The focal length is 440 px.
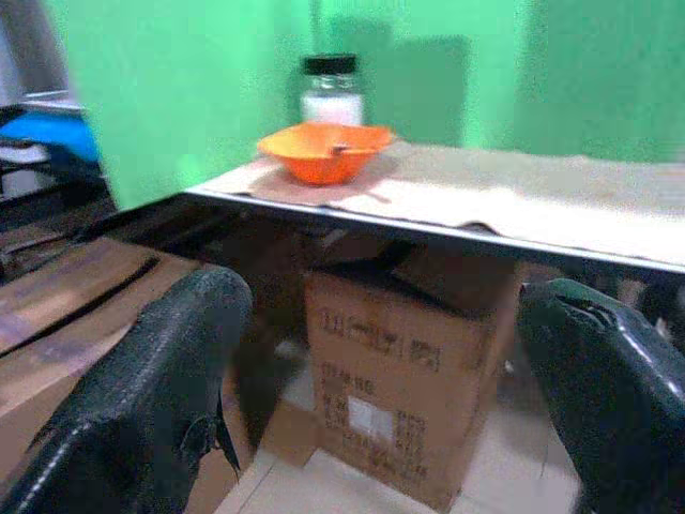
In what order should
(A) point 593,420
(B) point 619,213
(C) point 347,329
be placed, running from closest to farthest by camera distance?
(A) point 593,420
(B) point 619,213
(C) point 347,329

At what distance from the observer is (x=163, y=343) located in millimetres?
68

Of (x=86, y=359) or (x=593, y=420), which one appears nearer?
(x=593, y=420)

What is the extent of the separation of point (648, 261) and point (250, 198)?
450 millimetres

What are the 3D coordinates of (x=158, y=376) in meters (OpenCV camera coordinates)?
(-0.027, 0.017, 0.064)

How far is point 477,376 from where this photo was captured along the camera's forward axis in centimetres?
69.3

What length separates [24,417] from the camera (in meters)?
0.514

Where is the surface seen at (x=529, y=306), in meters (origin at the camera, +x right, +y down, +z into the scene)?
(0.040, 0.011, 0.095)

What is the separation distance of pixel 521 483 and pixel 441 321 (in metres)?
0.484

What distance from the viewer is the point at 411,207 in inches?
20.74

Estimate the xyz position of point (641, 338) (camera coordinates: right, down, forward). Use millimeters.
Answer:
(47, 13, 69)

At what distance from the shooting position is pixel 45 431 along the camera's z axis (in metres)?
0.057

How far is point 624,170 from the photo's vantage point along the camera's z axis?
61.4 cm

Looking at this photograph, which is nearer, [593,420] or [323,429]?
[593,420]

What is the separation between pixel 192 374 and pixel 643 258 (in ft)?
1.492

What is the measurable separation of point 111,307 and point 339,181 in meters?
0.407

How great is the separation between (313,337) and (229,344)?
758 mm

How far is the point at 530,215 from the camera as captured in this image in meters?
0.496

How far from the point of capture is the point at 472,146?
739 mm

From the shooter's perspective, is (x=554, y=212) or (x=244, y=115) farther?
(x=244, y=115)

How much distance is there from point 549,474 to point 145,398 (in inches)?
41.42

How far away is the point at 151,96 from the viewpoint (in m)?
0.560

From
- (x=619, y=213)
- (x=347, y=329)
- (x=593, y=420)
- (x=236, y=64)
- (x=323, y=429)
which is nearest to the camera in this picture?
(x=593, y=420)
